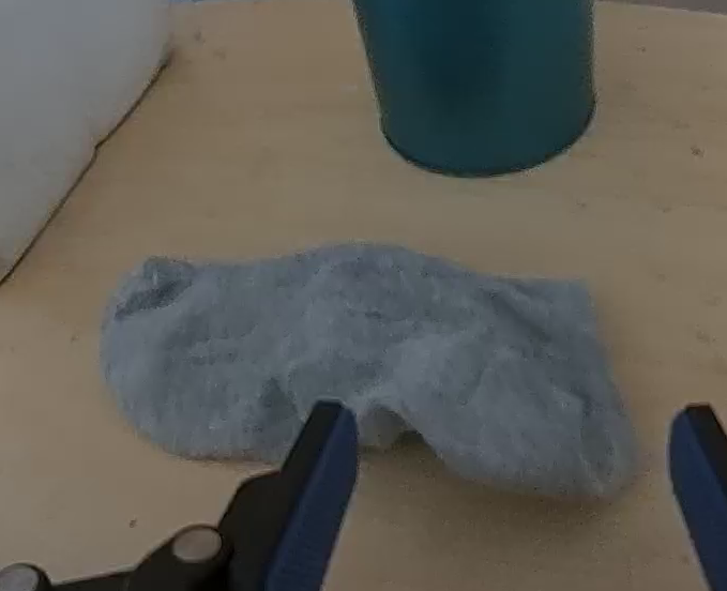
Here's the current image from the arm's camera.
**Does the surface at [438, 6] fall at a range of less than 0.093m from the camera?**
No

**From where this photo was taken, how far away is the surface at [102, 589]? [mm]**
82mm

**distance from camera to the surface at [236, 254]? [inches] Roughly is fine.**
9in

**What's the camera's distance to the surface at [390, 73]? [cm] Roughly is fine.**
21cm

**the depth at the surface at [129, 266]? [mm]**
249mm

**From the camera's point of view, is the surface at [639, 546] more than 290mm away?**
No

